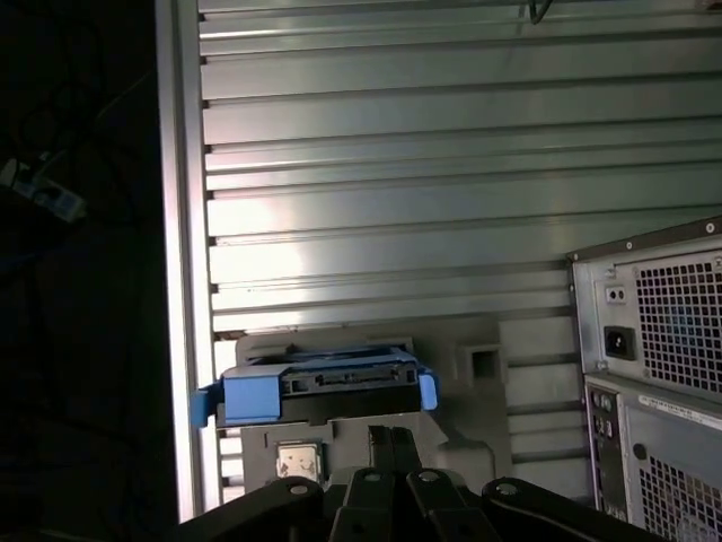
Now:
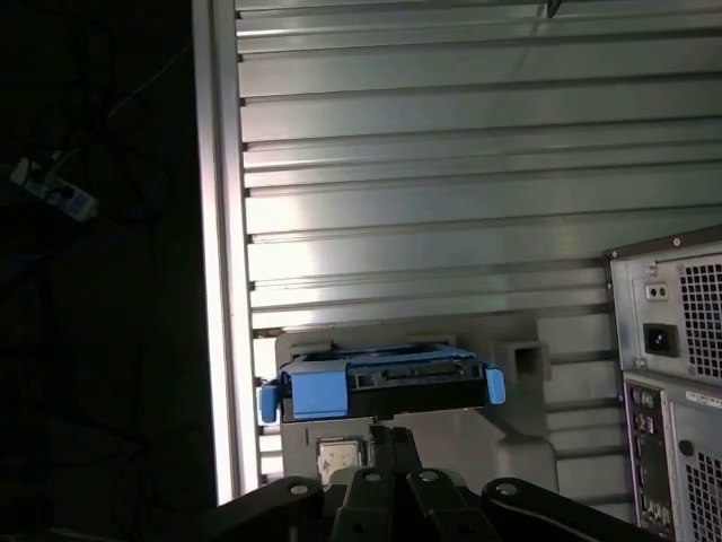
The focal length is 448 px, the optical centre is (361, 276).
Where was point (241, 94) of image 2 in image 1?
[205, 96]
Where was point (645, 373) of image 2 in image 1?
[606, 376]
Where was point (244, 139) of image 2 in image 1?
[207, 141]
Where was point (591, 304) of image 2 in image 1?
[555, 306]
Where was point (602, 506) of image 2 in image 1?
hidden
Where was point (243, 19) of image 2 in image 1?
[208, 21]
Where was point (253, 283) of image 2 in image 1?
[216, 286]
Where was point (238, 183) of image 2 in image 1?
[200, 185]
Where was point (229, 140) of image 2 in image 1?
[192, 142]
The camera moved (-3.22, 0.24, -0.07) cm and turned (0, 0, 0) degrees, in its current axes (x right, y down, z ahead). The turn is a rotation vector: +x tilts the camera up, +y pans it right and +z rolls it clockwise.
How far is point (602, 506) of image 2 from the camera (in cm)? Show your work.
Match in image 1: hidden, so can't triangulate
Depth ≈ 36.7 cm
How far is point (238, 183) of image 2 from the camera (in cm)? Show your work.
Match in image 1: (200, 185)
Lens distortion: small
Corrected for the turn = (200, 185) rotated by (0, 0, 0) degrees = (200, 185)
Disparity in x = 200 - 238 = -38 px
Pixels from centre = 200 - 361 = -161 px
Depth = (focal length * move right - pixels from centre * move ahead) / disparity = (448 * (-3.22) - (-161) * (-0.07)) / (-38) = (-1442.56 - 11.27) / (-38) = -1453.83 / (-38) = 38.3 cm
